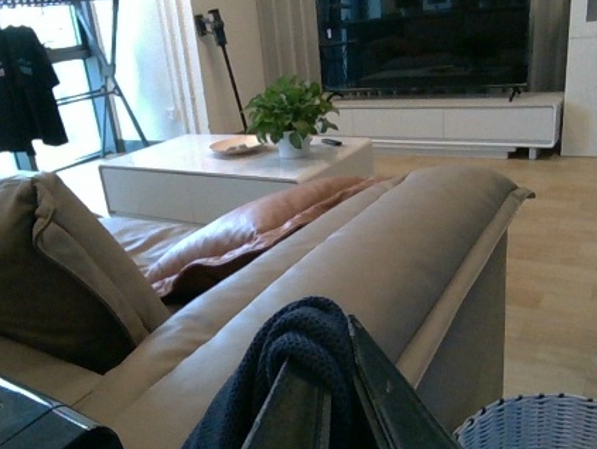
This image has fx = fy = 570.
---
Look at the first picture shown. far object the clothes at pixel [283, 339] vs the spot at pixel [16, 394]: the spot at pixel [16, 394]
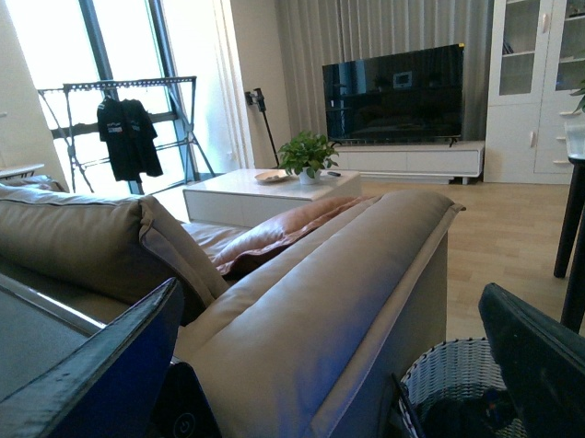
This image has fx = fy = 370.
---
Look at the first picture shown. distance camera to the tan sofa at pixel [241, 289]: 72 centimeters
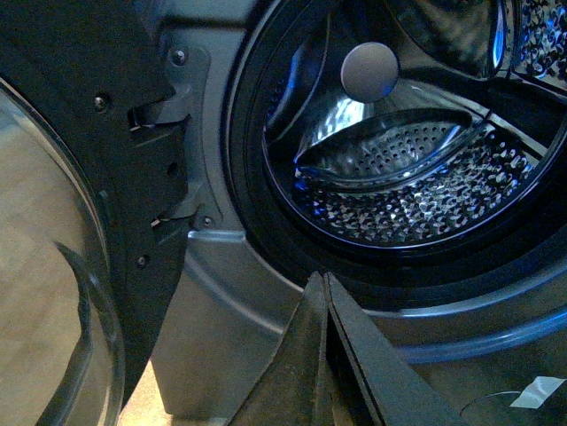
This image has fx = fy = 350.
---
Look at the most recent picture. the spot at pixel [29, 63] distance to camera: 16 centimeters
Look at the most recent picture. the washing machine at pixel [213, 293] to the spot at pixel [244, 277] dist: 4 centimeters
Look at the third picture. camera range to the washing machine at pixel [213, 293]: 38 centimeters
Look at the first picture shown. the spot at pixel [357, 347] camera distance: 9 centimeters
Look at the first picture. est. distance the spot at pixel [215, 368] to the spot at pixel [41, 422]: 25 centimeters
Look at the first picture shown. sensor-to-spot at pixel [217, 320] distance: 65 centimeters
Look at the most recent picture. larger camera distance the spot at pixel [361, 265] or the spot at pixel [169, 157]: the spot at pixel [361, 265]
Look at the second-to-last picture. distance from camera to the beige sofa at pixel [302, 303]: 56 centimeters
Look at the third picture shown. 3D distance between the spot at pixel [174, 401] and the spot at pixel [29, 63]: 52 centimeters
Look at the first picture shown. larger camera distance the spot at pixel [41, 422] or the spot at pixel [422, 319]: the spot at pixel [422, 319]
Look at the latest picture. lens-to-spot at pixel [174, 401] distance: 54 centimeters
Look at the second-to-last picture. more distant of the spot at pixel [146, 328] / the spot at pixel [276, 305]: the spot at pixel [276, 305]
